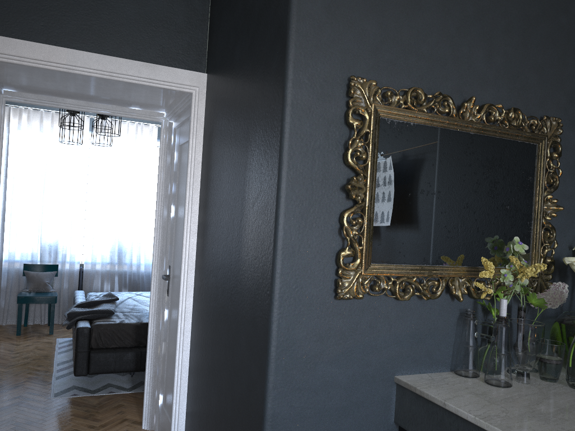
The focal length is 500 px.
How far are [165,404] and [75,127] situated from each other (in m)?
2.79

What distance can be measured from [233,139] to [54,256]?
525 centimetres

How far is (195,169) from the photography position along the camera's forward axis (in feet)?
8.63

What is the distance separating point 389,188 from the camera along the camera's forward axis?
1782mm

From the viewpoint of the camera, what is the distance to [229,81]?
2239mm

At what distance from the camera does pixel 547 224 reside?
2.09 m

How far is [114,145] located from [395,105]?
577 centimetres

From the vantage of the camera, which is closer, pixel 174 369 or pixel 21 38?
pixel 21 38

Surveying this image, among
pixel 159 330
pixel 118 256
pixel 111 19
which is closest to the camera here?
pixel 111 19

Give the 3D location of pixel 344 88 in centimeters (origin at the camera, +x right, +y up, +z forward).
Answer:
(20, 47, 172)

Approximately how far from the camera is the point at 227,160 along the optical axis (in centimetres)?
220

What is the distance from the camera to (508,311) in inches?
81.0

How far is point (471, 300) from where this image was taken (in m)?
1.97

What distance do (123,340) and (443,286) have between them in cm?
323

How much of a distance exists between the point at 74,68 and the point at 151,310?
176cm

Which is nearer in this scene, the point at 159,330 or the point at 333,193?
the point at 333,193

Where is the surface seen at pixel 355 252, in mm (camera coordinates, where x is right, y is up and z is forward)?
(235, -102, 1729)

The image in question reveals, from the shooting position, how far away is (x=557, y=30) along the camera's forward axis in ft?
6.99

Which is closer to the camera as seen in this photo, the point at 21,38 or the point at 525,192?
the point at 525,192

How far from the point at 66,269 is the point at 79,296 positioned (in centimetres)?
125

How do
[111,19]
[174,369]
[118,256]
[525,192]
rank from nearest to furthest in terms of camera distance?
[525,192]
[111,19]
[174,369]
[118,256]

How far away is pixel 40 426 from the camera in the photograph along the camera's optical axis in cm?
345

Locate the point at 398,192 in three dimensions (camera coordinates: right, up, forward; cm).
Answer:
(40, 11, 180)
